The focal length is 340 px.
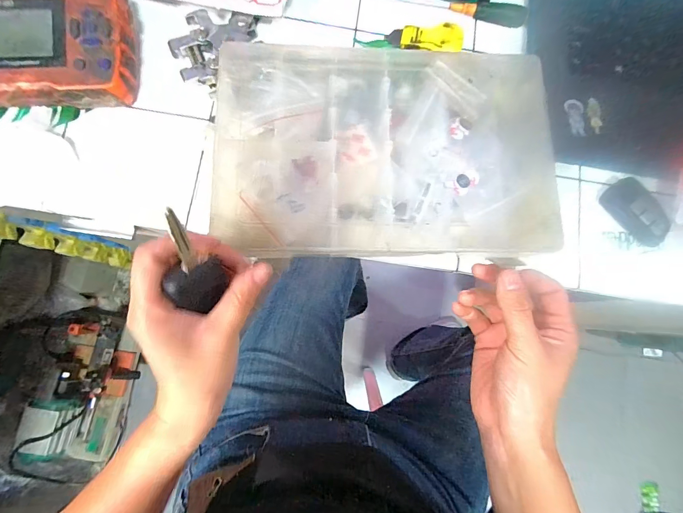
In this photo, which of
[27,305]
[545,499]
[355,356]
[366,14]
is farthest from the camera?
[355,356]

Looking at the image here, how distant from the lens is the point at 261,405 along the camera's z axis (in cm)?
42.1

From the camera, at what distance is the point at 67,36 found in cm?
26.8

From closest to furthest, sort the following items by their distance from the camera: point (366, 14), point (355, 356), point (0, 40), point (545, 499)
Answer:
point (545, 499) < point (0, 40) < point (366, 14) < point (355, 356)

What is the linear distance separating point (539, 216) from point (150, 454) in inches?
12.51

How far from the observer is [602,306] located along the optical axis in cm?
92.9

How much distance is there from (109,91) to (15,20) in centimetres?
8.5

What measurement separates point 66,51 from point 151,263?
215 millimetres

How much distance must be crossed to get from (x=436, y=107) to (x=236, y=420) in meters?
0.40

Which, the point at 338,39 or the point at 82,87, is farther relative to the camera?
the point at 338,39

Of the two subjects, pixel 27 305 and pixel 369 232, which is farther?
pixel 27 305

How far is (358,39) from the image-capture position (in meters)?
0.33

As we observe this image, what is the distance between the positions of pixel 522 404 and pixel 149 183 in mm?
399

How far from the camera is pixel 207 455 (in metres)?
0.38

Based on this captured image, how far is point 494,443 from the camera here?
23.1 centimetres

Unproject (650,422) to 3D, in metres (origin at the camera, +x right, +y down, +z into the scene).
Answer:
(0.939, 0.502, 1.037)

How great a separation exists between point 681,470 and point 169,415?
145.0 cm

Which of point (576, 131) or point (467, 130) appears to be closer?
point (467, 130)

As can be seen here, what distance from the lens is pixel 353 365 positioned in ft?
3.17

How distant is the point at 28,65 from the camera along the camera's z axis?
0.27m

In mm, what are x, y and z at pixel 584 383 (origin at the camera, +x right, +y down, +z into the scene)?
(809, 421, 1137)

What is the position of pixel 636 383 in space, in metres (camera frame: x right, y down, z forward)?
(0.907, 0.388, 1.049)

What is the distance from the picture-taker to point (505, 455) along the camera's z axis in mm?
224
